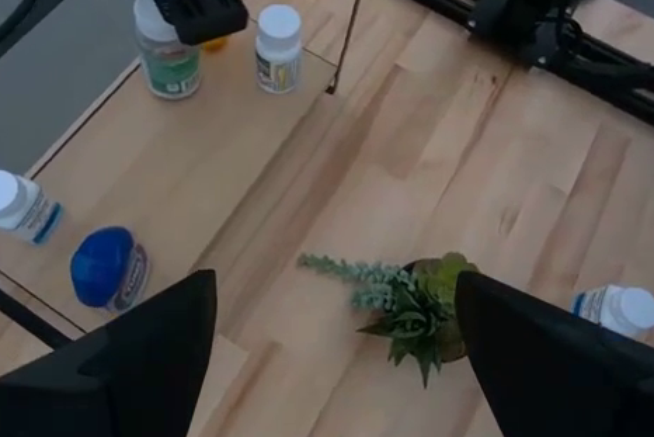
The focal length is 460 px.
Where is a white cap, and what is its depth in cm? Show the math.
Position in the image: (278, 17)
Edges: (279, 4), (279, 49)
Apparent size = 49 - 4 = 45 px
Actual size ≈ 4.5 cm
Depth = focal length * actual size / apparent size = 460 * 4.5 / 45 = 46.0 cm
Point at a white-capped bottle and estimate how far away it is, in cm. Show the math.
Position in the image: (7, 197)
Edges: (2, 230), (25, 179)
Apparent size = sqrt((25 - 2)^2 + (230 - 179)^2) = 56 px
Actual size ≈ 4.9 cm
Depth = focal length * actual size / apparent size = 460 * 4.9 / 56 = 40.2 cm
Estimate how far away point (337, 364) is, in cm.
48.2
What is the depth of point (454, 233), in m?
0.54
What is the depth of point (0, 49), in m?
1.50
